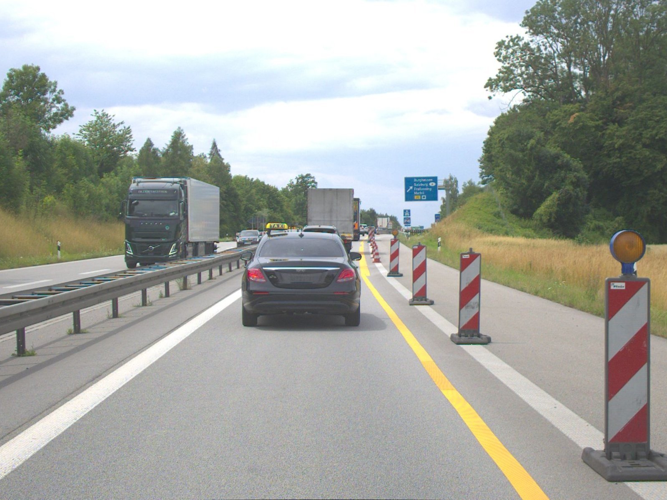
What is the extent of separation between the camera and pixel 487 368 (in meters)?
15.5

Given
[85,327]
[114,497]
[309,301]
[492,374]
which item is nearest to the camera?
[114,497]

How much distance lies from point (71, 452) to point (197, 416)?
6.58 ft

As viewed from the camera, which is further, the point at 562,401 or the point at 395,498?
the point at 562,401

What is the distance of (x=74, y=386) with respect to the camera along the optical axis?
14.0 m

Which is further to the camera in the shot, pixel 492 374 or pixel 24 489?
pixel 492 374

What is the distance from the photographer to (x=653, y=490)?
848 cm

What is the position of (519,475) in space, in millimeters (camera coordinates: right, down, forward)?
(1158, 1395, 8907)

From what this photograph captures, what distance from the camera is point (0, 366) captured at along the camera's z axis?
1736 cm

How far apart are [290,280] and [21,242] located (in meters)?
57.2

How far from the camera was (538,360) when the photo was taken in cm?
1671

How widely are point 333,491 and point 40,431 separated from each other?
3.20 metres

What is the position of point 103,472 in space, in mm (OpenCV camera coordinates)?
(-1428, 1376, 8861)

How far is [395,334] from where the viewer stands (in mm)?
20277

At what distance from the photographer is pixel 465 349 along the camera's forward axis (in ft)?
59.3

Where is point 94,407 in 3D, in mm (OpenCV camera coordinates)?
(-2022, 1328, 12071)

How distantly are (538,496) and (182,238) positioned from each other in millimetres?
54396

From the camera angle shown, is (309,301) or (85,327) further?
(85,327)

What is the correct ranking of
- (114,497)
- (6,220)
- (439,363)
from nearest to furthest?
(114,497) < (439,363) < (6,220)

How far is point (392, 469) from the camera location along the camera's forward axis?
357 inches

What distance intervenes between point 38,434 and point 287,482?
2776 millimetres

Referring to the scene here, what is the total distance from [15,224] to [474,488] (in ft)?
237

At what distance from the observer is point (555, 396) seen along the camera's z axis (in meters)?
13.1
